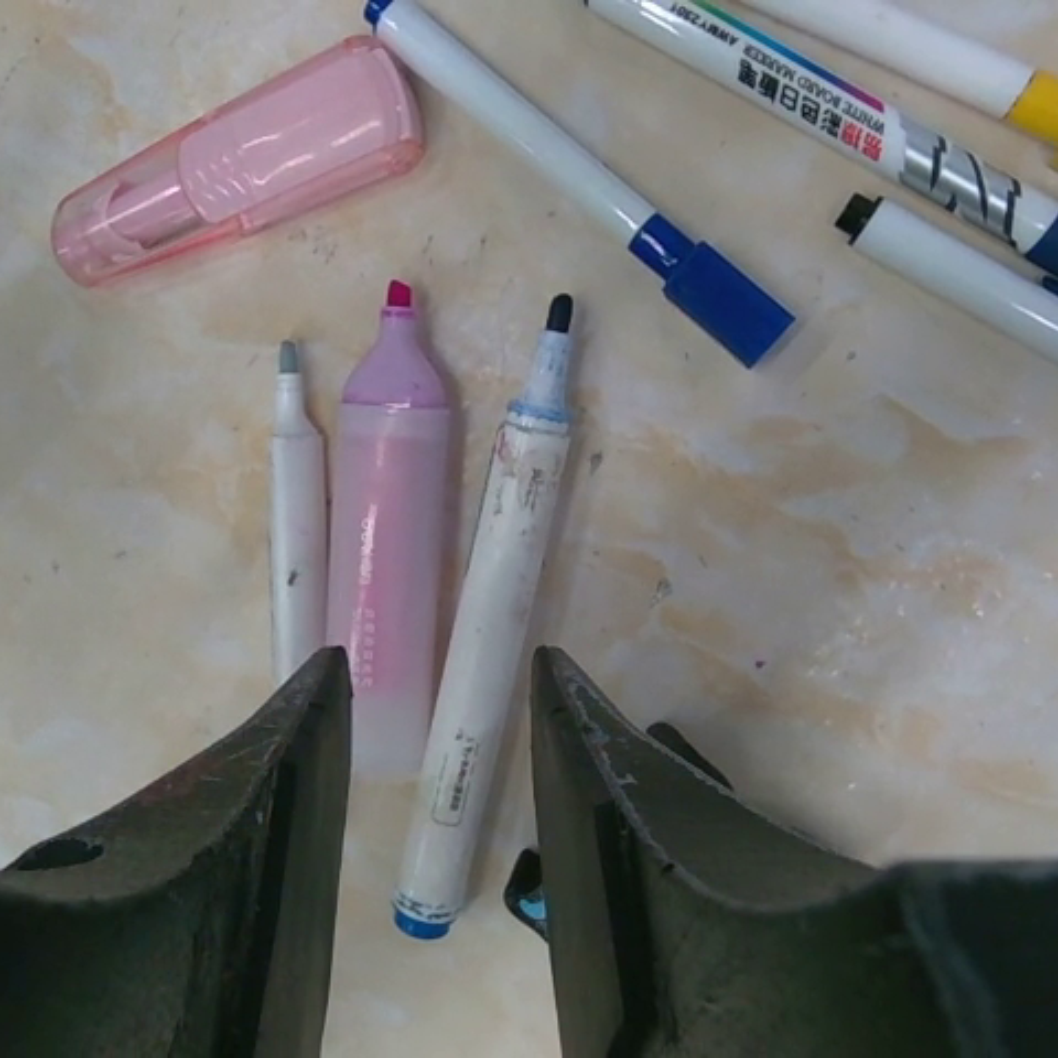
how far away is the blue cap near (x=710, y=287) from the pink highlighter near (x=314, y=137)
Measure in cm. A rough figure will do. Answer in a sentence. The estimated distance from the blue cap near (x=710, y=287) to the pink highlighter near (x=314, y=137) is 8 centimeters.
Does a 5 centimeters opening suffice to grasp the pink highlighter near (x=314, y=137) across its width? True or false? true
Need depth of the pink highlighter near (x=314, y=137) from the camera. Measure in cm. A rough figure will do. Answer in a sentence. The estimated depth of the pink highlighter near (x=314, y=137) from the camera is 19 centimeters.
